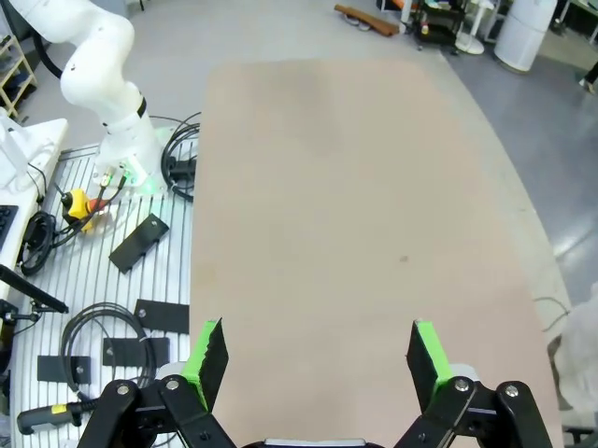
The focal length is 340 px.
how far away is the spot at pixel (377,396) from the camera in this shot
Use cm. Approx. 44.4 cm.
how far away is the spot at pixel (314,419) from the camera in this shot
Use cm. Approx. 42.8 cm.
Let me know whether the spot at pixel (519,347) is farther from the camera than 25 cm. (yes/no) Yes.
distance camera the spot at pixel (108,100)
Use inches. Approx. 21.6 in.
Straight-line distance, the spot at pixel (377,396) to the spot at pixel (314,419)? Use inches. Approx. 3.8 in.
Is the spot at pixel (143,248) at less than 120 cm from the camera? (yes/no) Yes.
